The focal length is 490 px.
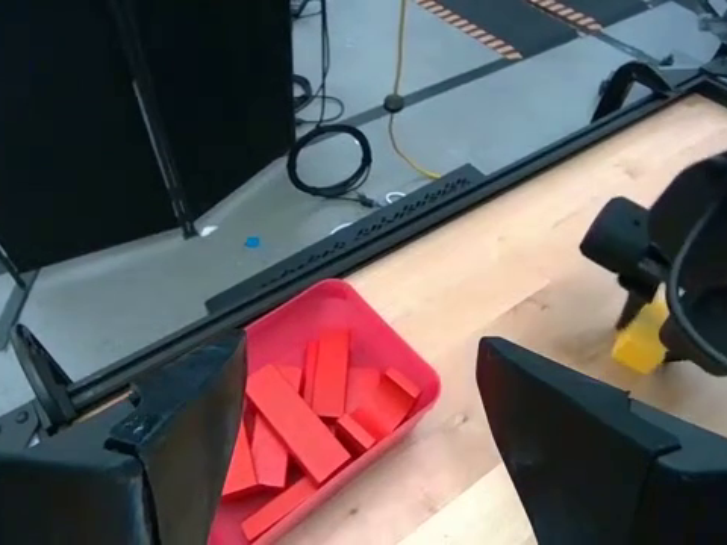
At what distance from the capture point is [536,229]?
525 millimetres

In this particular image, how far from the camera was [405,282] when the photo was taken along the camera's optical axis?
47.3cm

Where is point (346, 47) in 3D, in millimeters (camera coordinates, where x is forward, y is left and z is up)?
(2366, 88, 1081)

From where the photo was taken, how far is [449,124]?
6.545 feet

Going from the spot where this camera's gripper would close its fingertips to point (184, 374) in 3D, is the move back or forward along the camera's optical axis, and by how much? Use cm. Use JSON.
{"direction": "back", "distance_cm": 3.2}

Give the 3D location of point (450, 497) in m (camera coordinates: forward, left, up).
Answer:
(0.356, -0.062, -0.162)

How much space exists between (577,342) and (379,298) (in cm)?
17.7

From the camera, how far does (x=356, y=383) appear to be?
37.8 centimetres

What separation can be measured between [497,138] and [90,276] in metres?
1.55

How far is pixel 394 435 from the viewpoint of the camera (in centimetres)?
33.0

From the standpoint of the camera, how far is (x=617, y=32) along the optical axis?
2.51 m

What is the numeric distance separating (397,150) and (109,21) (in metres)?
1.09

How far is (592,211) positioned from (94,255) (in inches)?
58.30

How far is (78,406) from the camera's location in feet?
1.17

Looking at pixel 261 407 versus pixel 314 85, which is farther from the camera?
pixel 314 85

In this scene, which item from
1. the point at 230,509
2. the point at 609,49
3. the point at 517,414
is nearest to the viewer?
the point at 517,414

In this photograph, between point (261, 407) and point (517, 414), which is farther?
point (261, 407)

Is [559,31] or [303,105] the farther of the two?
[559,31]

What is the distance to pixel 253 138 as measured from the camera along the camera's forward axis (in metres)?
1.62

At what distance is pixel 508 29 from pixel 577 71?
45.3 cm

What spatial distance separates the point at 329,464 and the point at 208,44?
1.26m

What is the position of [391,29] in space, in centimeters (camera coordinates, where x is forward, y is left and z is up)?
(247.8, -13.6, 121.6)

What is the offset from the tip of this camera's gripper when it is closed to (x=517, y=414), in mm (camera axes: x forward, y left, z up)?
(-17, -27, -6)

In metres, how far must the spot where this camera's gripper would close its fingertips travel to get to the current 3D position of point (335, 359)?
0.27

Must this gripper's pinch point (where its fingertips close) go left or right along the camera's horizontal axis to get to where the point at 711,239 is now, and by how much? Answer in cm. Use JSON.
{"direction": "right", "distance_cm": 18.2}

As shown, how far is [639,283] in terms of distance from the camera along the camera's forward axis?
15.20 inches

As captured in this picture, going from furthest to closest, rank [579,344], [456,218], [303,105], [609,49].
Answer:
[609,49]
[303,105]
[456,218]
[579,344]
